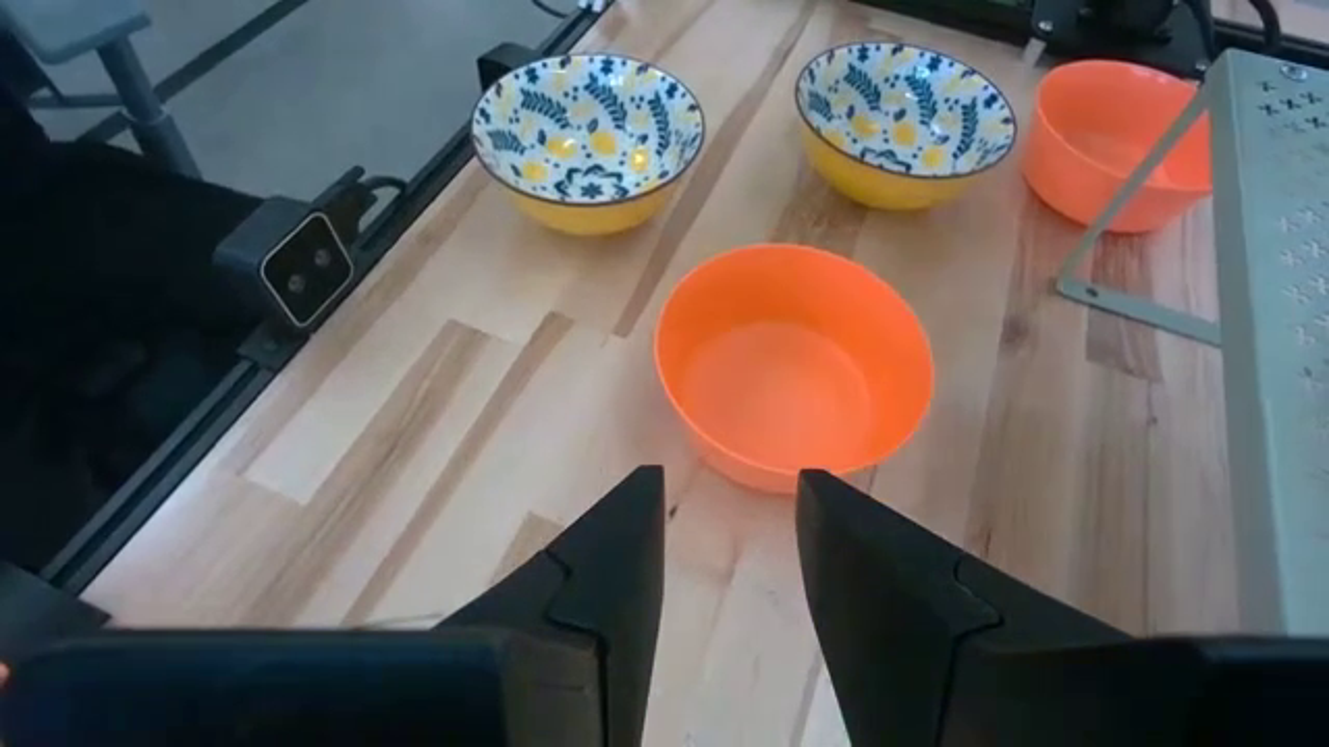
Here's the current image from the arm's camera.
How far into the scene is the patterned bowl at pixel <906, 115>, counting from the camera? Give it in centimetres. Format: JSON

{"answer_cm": 41.2}

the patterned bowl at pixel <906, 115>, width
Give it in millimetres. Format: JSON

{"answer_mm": 116}

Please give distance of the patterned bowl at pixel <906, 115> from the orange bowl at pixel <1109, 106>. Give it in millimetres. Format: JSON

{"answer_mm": 141}

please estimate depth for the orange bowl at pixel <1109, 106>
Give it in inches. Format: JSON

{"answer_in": 16.9}

